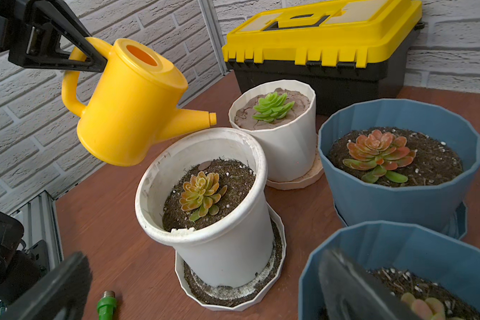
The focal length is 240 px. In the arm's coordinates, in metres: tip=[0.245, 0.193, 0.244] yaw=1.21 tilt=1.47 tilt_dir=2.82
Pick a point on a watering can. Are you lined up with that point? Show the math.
Watering can: at (131, 106)
Where the gripper would land, going straight down: below the image
Error right in the image ≈ -0.090 m
Error up in the image ≈ 0.181 m
Image right, in the arm's axes = (cos(yaw), sin(yaw)) = (cos(1.21), sin(1.21)) = (0.353, 0.936)
Image up, in the arm's axes = (-sin(yaw), cos(yaw)) = (-0.936, 0.353)
Move = error right · image right + error up · image up = -0.090 · (0.353, 0.936) + 0.181 · (-0.936, 0.353) = (-0.201, -0.020) m
Target = tip + move = (0.245, 0.193) + (-0.201, -0.020) = (0.044, 0.173) m
Distance to move = √((-0.201)² + (-0.020)²) = 0.202 m
Lined up (within 0.02 m)? 0.202 ≥ 0.02, so no
